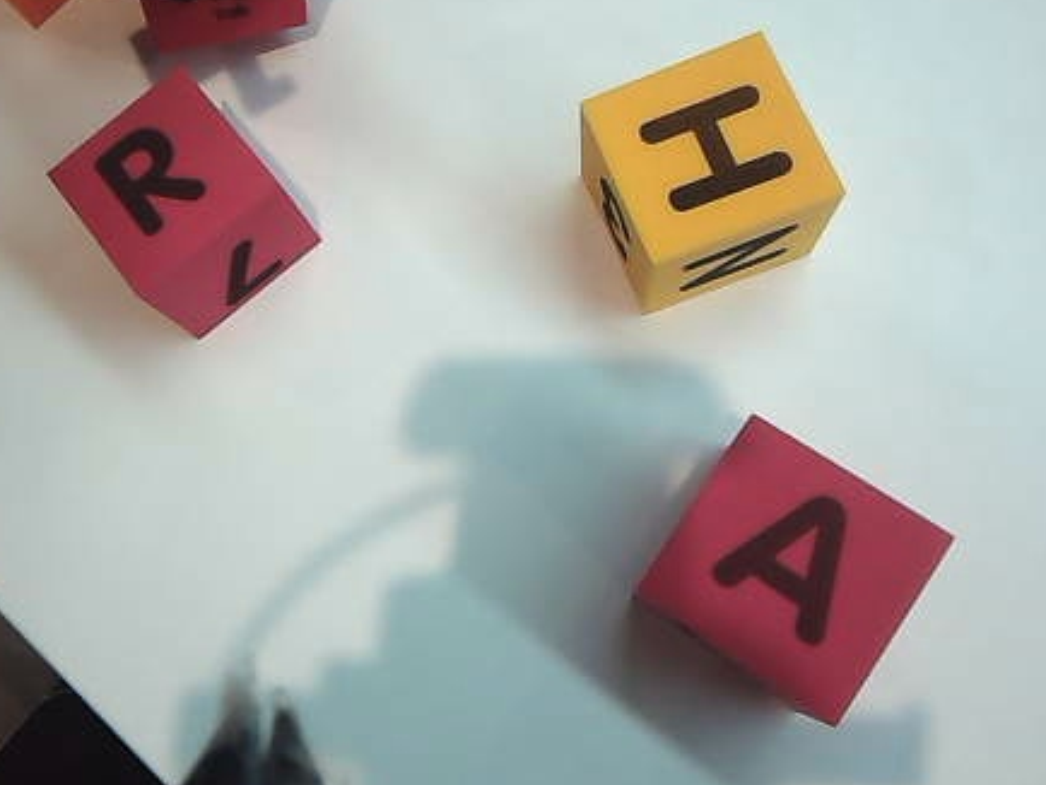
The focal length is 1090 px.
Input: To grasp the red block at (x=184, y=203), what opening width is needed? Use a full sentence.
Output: Side to side, the width of the red block at (x=184, y=203) is about 6.8 cm.
